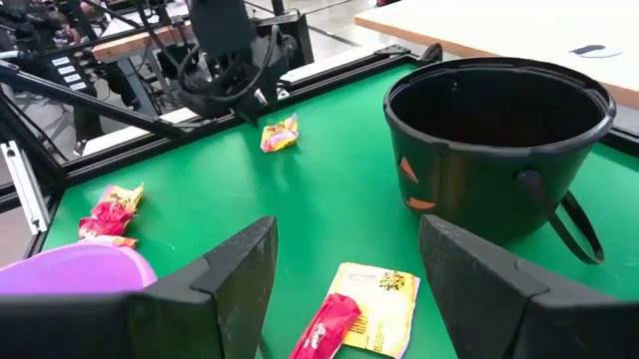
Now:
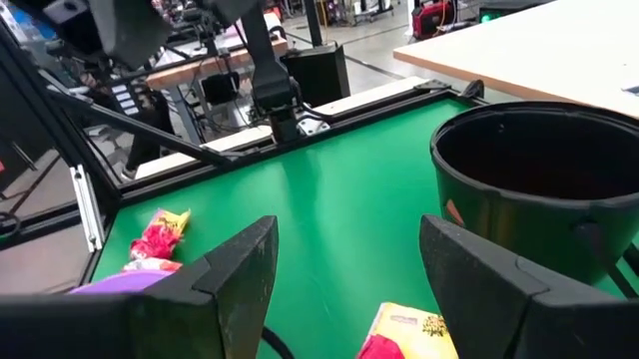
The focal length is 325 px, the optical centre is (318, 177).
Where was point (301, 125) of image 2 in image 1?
[259, 93]
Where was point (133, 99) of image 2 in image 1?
[78, 72]
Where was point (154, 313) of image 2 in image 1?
on the gripper
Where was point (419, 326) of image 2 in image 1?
[377, 282]
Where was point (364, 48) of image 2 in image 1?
[328, 18]
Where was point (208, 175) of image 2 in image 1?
[162, 148]
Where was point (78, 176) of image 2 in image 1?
[11, 153]
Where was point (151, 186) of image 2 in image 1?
[100, 163]
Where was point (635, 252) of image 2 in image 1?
[572, 198]
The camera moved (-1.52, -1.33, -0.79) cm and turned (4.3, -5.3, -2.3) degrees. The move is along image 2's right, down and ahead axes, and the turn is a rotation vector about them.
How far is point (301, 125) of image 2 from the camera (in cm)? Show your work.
Same point in image 1: (259, 93)
Lens distortion: small
Without the rotation = (259, 93) rotated by (-4.3, 5.3, 2.3) degrees = (293, 118)
Shift in x = 293 − 301 = -8 px, too small to triangulate
Estimated depth ≈ 69.5 cm
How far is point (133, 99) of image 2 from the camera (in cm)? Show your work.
Same point in image 1: (78, 72)
Lens distortion: small
Without the rotation = (78, 72) rotated by (-4.3, 5.3, 2.3) degrees = (129, 96)
Shift in x = 129 − 133 = -4 px, too small to triangulate
Estimated depth ≈ 183.0 cm
